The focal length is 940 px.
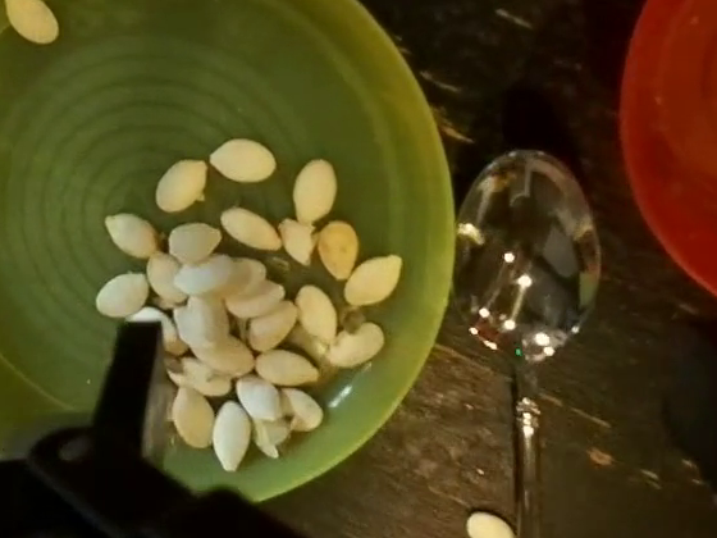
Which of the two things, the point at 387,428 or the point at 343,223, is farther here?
the point at 387,428

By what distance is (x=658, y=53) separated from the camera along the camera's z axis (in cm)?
26.2

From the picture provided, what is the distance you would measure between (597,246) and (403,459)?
9.5 centimetres

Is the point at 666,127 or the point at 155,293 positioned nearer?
the point at 666,127

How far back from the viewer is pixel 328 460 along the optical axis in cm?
29.2

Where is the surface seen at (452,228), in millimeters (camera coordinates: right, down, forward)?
(26, -12, 271)

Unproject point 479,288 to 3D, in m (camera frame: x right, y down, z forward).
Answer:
(0.035, 0.006, 0.280)

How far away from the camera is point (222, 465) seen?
300 millimetres

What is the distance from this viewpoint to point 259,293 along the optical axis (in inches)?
11.38

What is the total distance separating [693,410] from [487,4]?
148mm

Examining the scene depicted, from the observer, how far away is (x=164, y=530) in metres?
0.092

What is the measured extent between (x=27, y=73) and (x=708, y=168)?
20.1 centimetres

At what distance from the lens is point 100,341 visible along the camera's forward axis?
11.92 inches

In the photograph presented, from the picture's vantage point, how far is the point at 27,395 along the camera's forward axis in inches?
12.18

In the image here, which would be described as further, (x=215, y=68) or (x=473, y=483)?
(x=473, y=483)

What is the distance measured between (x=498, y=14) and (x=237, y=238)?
0.101m

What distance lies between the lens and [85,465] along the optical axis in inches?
4.31

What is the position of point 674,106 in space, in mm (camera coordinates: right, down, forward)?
(86, -45, 272)

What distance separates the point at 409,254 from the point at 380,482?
0.264 feet

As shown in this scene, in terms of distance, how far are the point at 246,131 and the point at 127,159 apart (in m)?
0.039

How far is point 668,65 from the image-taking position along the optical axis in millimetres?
269
